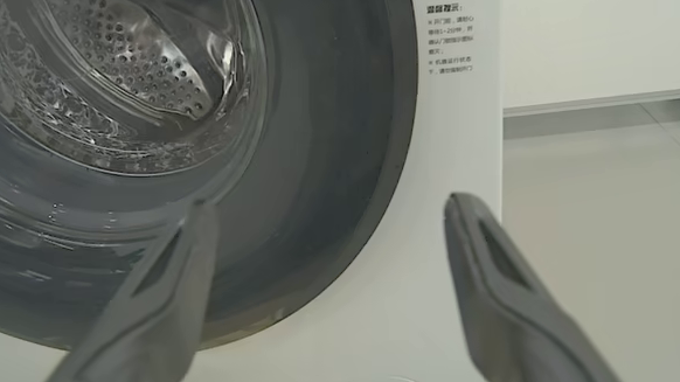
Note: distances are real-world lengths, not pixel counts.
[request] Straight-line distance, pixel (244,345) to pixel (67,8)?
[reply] 12.0 inches
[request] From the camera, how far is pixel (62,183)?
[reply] 17.7 inches
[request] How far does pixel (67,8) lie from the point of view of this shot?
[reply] 15.2 inches
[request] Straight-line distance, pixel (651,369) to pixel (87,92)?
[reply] 25.2 inches
